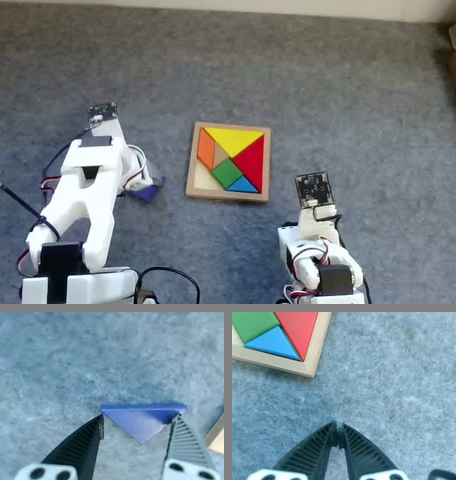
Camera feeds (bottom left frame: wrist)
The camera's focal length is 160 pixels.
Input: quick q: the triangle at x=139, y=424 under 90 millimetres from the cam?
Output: no
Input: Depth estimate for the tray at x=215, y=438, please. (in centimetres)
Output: about 12.6 centimetres
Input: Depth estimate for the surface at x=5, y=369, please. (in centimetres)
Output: about 11.4 centimetres
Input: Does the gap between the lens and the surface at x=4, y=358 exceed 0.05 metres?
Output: yes
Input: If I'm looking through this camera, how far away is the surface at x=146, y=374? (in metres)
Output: about 0.116 metres
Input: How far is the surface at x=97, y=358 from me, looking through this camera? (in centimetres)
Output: about 11.1 centimetres
